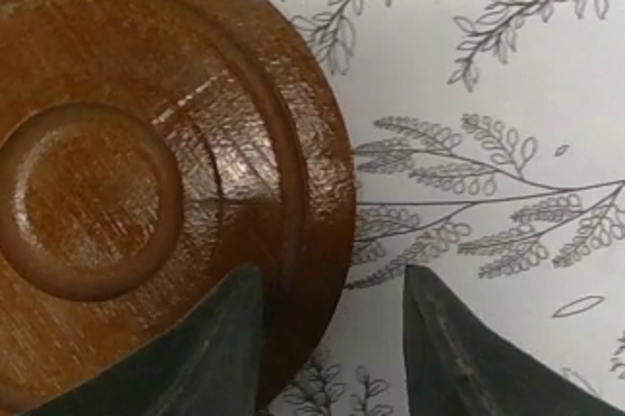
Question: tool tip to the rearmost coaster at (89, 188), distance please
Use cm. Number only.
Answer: 5.2

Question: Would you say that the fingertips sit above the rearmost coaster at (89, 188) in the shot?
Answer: no

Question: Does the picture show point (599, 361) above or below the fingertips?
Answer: below

